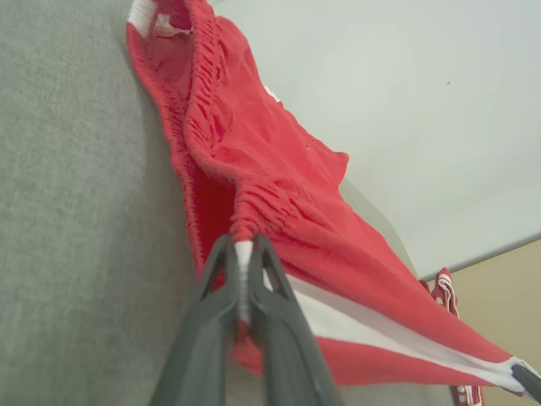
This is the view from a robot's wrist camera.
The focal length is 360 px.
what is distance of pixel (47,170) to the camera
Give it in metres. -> 0.113 m
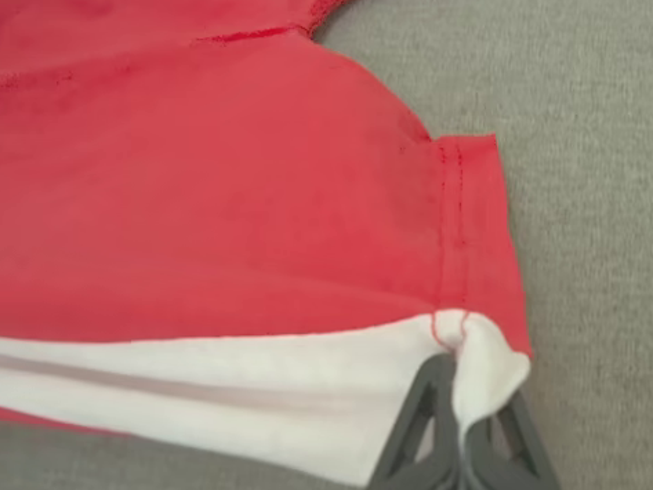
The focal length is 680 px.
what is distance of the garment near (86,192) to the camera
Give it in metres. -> 0.240 m
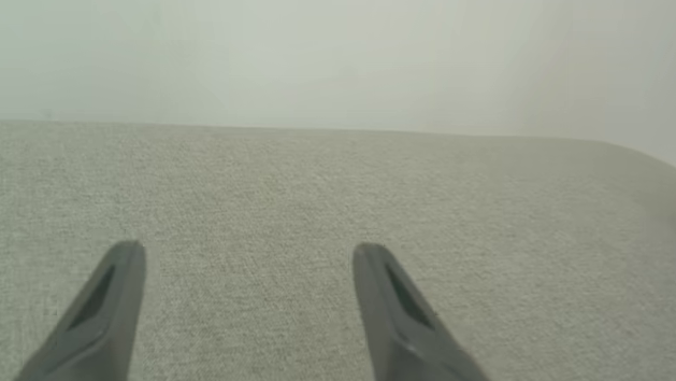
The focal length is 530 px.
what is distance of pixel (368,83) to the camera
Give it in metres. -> 0.629 m
